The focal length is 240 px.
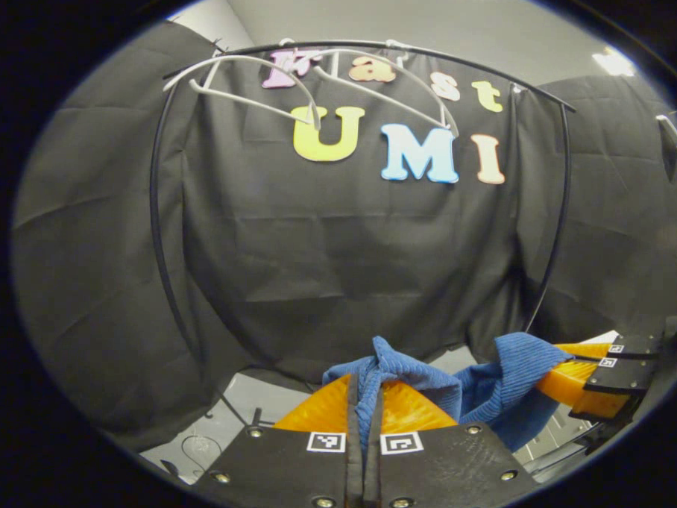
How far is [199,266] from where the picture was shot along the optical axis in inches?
33.01

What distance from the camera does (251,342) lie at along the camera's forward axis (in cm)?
96.4

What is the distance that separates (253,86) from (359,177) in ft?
2.081

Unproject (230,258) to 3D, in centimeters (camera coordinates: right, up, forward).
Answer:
(-42.0, -2.0, 85.4)

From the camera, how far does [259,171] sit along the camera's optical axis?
0.792 m

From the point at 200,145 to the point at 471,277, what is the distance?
1.320m

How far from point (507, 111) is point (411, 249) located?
3.026 ft

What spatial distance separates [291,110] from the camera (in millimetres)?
746

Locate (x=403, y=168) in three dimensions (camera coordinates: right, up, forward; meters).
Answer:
(0.247, 0.377, 0.848)

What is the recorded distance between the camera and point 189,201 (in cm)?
76.0

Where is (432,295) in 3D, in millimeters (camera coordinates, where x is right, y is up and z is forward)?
(390, -202, 932)

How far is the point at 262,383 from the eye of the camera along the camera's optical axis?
963 mm

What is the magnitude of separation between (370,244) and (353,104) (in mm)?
631

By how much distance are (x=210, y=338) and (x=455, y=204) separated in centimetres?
123.7

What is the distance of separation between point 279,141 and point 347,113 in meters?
0.280

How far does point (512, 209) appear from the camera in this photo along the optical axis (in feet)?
2.835

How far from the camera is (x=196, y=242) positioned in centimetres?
80.6

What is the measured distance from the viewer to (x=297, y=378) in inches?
38.64
